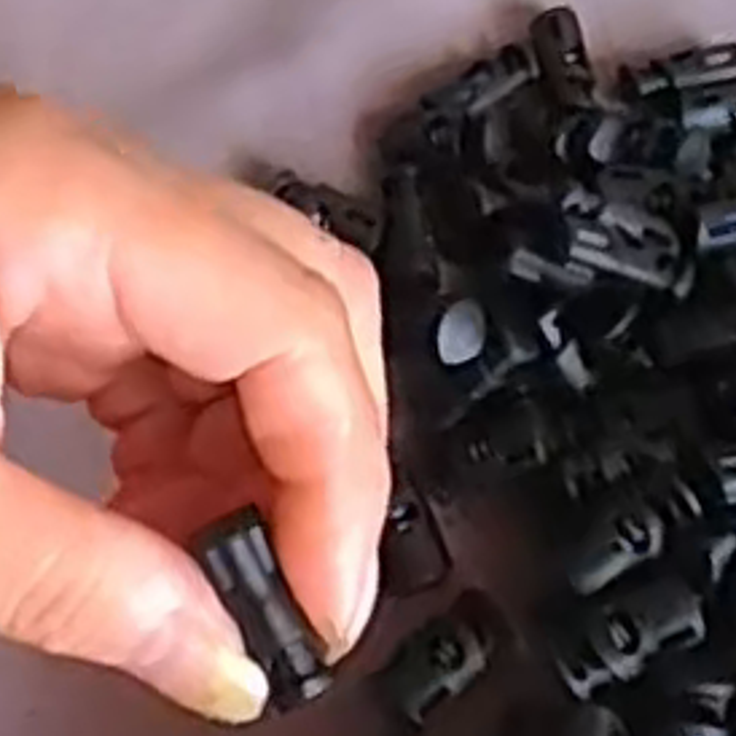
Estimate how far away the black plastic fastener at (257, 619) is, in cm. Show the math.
Edge pixels: (220, 521), (310, 701)
True span ≈ 2.7 cm
Span in the image = √((310 - 220)² + (701 - 521)²) = 201 px
Focal length ≈ 1540 px
Depth = focal length · true span / span in the image = 1540 · 2.7 / 201 = 20.7 cm
